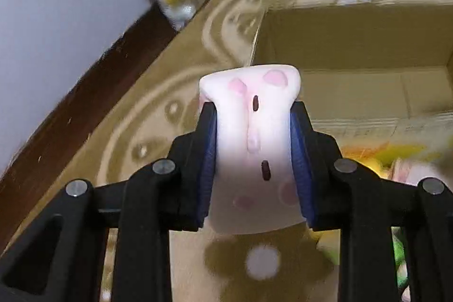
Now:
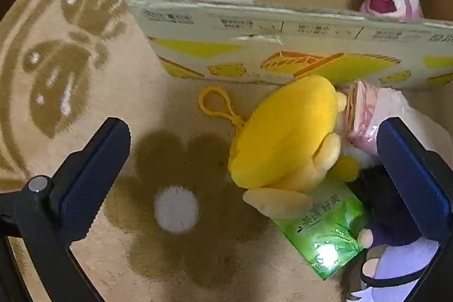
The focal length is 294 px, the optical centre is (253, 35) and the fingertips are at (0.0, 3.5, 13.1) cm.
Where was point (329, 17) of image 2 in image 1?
[373, 123]
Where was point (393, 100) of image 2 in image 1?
[425, 171]
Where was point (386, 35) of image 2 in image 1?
[413, 128]
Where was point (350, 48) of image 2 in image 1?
[391, 141]
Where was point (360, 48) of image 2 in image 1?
[398, 140]
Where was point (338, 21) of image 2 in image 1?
[379, 125]
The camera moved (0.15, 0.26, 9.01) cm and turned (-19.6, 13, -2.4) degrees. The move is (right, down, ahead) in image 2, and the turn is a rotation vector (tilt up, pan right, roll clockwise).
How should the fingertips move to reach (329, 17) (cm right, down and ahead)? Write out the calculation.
Match in image 1: (373, 123)
Lens distortion: too large to triangulate
Depth by eye ≈ 13.5 cm
Right of the camera = (x - centre x) * depth / focal length = (329 - 253) * 13.5 / 294 = 3.5 cm
Down from the camera = (y - centre y) * depth / focal length = (17 - 35) * 13.5 / 294 = -0.8 cm
From the fingertips = (right, down, depth) - fingertips = (3.5, -0.8, 13.5) - (0.0, 3.5, 13.1) = (3.5, -4.3, 0.4) cm
Between the fingers? no
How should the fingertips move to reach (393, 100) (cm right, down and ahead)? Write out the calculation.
Match in image 1: (425, 171)
Lens distortion: too large to triangulate
Depth by eye ≈ 17.1 cm
Right of the camera ≈ 9.1 cm
Down from the camera ≈ 4.2 cm
From the fingertips = (right, down, depth) - fingertips = (9.1, 4.2, 17.1) - (0.0, 3.5, 13.1) = (9.1, 0.7, 4.0) cm
Between the fingers? no
